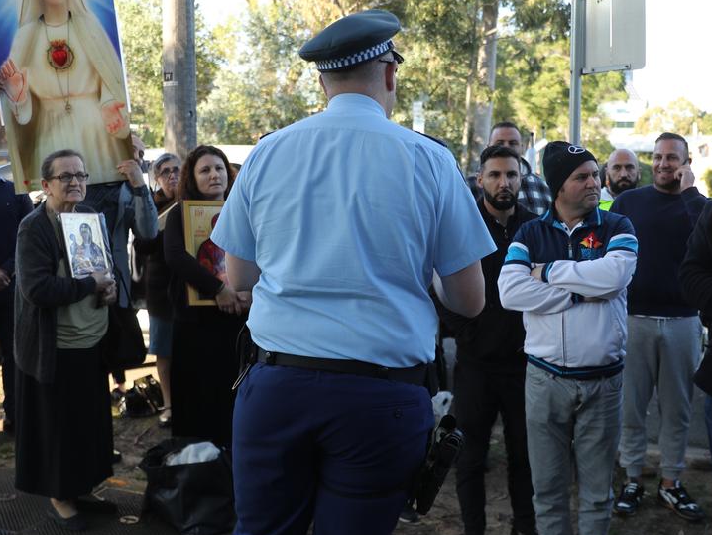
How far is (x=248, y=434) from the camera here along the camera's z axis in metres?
2.54

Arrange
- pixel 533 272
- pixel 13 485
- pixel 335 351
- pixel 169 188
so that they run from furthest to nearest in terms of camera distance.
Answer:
pixel 169 188 → pixel 13 485 → pixel 533 272 → pixel 335 351

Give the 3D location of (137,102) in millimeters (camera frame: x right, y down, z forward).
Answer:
(-9078, -6854, 38766)

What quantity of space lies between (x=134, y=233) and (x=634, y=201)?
3.25 metres

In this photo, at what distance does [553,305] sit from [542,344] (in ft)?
0.61

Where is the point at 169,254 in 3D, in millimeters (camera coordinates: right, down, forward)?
(-1121, -79, 5616)

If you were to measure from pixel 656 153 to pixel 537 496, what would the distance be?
2472 millimetres

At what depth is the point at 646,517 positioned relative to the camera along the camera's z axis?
16.2 feet

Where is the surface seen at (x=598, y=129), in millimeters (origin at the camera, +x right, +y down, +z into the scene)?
(17904, -10178, 67179)

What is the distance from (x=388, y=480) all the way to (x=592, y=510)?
1723 millimetres

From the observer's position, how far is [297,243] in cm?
248

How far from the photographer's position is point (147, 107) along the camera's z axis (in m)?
39.2

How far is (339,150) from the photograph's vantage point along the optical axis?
246 cm

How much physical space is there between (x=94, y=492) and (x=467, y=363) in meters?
2.35

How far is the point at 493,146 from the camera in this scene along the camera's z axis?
15.3 feet

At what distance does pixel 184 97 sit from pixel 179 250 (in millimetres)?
1706

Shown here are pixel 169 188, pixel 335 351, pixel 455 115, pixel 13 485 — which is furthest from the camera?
pixel 455 115

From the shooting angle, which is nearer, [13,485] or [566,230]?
[566,230]

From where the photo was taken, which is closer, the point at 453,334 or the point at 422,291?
the point at 422,291

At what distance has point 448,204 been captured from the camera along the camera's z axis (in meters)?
2.54

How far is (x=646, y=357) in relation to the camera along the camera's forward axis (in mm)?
5333

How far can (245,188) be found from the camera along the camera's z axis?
2.63 meters

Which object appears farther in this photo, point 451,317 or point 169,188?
point 169,188
